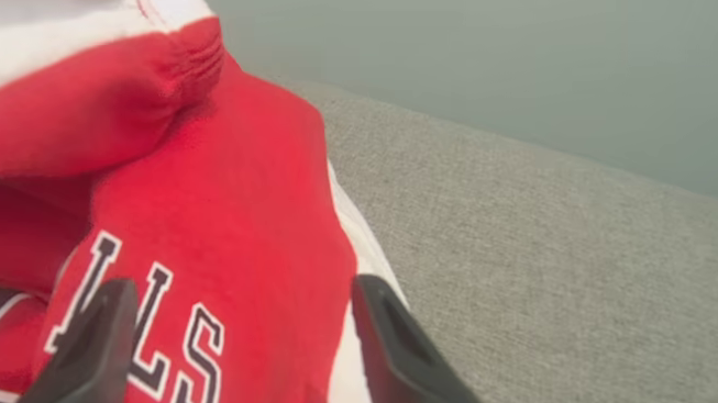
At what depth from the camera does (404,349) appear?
0.088 m

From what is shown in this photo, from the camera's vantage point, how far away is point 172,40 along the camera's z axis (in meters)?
0.125

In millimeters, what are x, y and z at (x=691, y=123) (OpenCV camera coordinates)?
(309, -72, 576)

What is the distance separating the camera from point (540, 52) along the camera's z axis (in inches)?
22.73

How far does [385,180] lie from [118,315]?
0.173 metres

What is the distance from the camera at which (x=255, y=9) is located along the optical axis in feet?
2.064

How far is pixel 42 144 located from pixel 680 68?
1.899 ft

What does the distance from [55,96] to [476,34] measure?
0.528m

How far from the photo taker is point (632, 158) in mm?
609

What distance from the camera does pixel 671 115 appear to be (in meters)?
0.578

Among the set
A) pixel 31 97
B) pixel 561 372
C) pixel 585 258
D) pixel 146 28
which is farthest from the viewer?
pixel 585 258

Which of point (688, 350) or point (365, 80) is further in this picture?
point (365, 80)

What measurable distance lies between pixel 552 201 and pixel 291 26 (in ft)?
1.466

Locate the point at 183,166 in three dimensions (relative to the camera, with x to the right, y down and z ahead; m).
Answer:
(-0.043, -0.009, 0.131)

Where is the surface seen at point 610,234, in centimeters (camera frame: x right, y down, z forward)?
(10.4, 1.5, 24.8)

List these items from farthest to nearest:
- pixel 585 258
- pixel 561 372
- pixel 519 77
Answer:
pixel 519 77, pixel 585 258, pixel 561 372

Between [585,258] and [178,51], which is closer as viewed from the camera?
[178,51]

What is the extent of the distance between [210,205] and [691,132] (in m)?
0.575

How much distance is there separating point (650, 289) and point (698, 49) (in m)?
0.404

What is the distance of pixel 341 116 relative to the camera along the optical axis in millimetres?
295

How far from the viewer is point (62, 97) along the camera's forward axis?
0.105 m

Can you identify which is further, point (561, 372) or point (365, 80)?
point (365, 80)

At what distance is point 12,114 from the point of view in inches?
3.90
